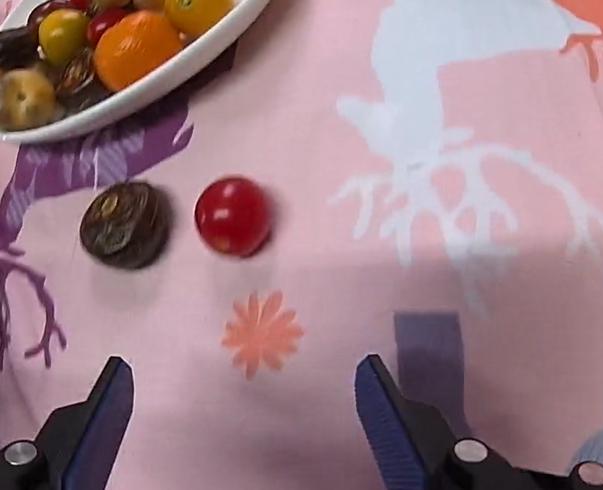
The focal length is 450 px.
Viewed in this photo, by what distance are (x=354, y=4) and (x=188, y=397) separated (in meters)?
0.211

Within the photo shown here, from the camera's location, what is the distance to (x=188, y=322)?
0.177 metres

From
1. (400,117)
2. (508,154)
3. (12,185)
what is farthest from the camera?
(12,185)

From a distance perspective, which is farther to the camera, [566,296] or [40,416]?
[40,416]

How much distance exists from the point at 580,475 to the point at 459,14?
0.205 meters

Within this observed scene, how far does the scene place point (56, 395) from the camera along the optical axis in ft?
0.582

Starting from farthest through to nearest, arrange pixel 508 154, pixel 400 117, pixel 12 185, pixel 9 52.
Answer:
pixel 12 185, pixel 9 52, pixel 400 117, pixel 508 154

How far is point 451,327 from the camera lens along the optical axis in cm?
14.9

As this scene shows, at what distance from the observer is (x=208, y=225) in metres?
0.167

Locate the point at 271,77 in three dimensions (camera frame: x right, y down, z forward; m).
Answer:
(-0.014, -0.085, 0.214)

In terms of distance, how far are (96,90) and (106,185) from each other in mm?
56

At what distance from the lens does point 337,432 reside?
147 mm

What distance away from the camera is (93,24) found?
0.225 meters

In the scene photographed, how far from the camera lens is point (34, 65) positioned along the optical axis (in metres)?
0.234

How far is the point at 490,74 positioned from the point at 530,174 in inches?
2.05

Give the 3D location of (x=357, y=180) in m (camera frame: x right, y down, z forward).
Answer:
(0.023, -0.026, 0.180)

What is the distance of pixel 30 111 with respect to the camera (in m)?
0.210

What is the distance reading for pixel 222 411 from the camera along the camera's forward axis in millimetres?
159

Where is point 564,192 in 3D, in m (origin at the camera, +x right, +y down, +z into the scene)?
(0.103, -0.020, 0.151)

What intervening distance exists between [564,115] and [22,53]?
299 mm

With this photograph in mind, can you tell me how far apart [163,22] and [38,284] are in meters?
0.151

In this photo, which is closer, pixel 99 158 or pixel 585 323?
pixel 585 323
